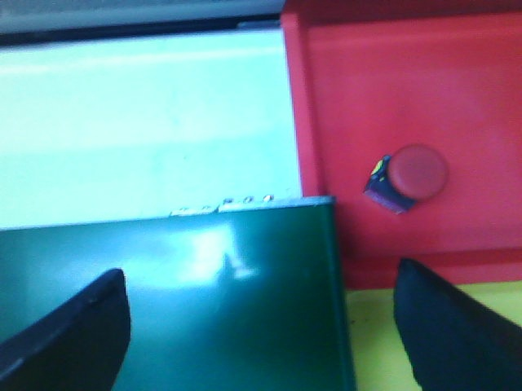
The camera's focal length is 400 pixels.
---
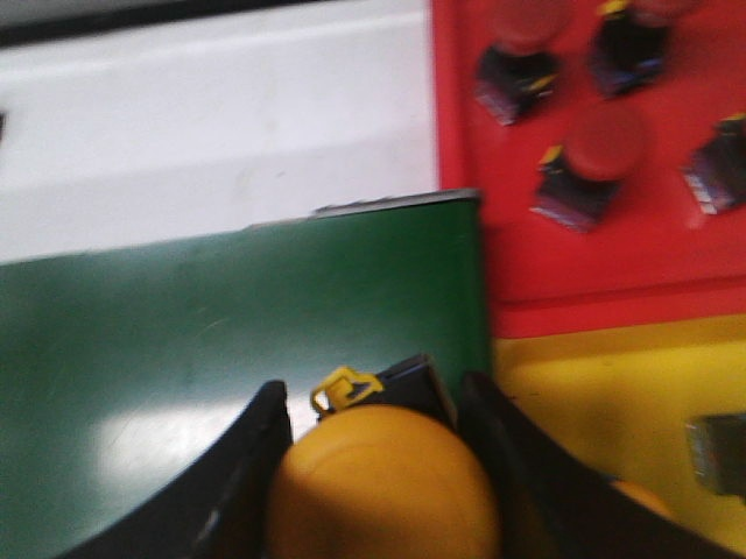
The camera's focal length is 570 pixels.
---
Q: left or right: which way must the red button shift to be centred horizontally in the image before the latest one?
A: Left
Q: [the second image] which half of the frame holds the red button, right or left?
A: Right
